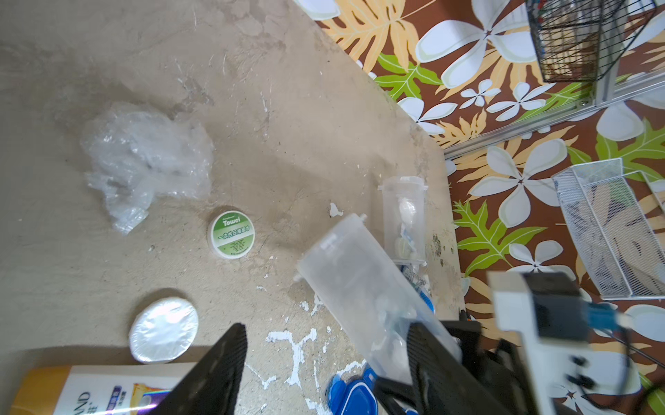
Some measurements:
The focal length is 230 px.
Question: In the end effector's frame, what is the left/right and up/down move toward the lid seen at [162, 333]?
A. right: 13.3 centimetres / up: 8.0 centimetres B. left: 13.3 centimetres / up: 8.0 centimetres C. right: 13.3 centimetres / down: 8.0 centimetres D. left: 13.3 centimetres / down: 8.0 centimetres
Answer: D

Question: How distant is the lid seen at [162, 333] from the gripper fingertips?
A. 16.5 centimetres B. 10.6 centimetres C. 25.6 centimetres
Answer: A

